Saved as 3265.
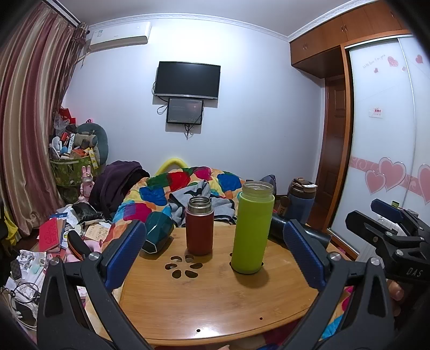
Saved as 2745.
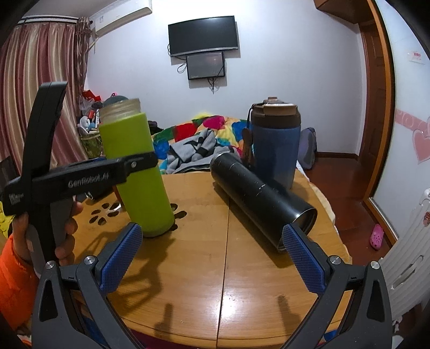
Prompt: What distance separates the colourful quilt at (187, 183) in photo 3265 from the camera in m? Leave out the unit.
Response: 0.97

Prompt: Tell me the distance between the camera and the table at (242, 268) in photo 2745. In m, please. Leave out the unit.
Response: 0.16

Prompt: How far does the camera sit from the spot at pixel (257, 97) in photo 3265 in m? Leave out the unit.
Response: 1.92

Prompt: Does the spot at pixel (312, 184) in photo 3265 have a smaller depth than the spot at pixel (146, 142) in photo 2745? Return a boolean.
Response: false

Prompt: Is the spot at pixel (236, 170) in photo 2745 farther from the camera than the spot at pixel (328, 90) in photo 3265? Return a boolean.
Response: false

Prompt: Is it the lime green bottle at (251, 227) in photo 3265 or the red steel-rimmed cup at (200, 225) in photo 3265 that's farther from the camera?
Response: red steel-rimmed cup

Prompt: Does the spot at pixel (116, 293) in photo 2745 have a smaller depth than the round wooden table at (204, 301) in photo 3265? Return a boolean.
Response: true

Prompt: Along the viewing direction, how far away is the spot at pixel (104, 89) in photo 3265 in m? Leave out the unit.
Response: 1.51

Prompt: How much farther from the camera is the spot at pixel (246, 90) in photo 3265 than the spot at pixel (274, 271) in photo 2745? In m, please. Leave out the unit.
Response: 1.72

